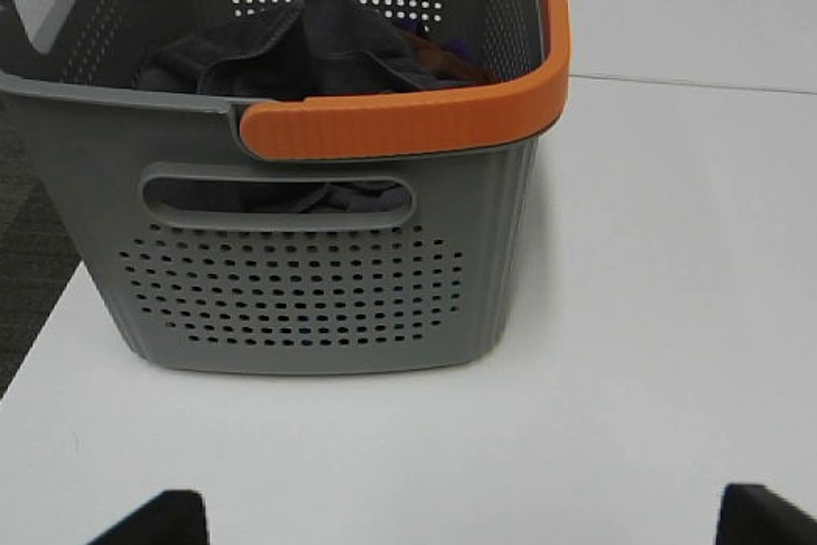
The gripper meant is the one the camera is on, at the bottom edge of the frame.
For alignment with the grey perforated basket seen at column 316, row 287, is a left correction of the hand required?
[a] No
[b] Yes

b

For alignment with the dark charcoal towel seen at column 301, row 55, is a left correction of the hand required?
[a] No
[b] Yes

b

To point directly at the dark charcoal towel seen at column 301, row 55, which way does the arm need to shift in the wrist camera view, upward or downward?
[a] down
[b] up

b

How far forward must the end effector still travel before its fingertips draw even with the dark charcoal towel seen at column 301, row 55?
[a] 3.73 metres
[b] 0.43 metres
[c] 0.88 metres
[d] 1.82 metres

b

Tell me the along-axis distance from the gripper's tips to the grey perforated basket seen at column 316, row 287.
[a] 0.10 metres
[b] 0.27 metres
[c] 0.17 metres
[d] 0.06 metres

b

